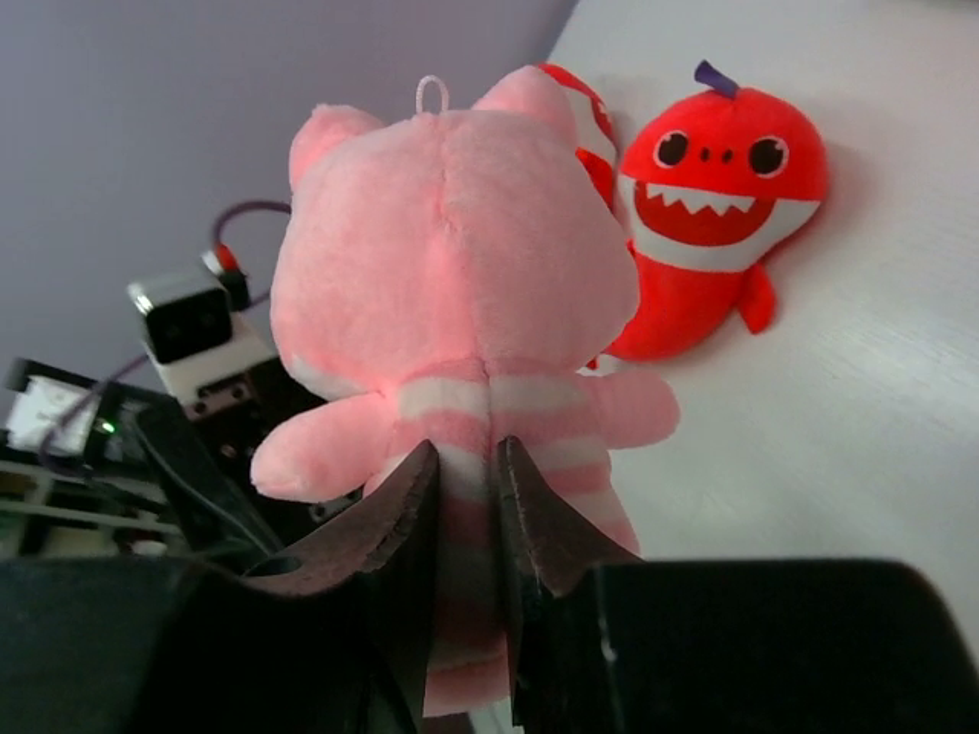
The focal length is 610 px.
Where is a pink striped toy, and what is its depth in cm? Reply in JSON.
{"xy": [456, 271], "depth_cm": 15.4}
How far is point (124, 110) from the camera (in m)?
0.668
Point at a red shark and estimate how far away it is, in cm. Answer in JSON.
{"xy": [725, 175], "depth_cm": 35.7}
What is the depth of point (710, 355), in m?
0.427
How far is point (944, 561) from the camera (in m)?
0.282
